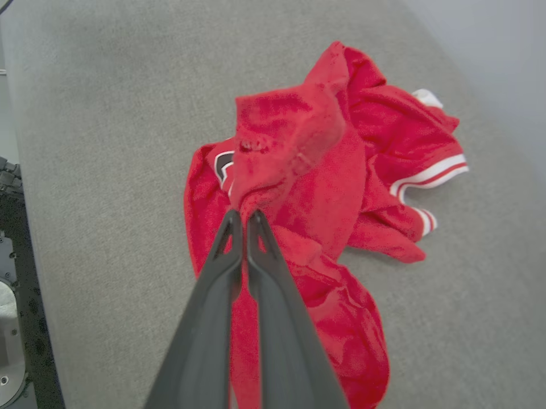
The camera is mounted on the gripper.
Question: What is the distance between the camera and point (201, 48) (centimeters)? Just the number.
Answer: 28.0

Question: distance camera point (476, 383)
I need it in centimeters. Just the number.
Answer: 22.6

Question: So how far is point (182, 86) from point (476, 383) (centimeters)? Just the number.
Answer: 36.0

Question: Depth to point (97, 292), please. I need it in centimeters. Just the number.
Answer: 20.5

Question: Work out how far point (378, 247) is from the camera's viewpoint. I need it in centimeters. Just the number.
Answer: 23.2

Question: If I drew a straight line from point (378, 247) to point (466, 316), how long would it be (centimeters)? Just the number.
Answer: 9.4

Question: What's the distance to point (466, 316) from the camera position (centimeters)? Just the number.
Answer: 24.1

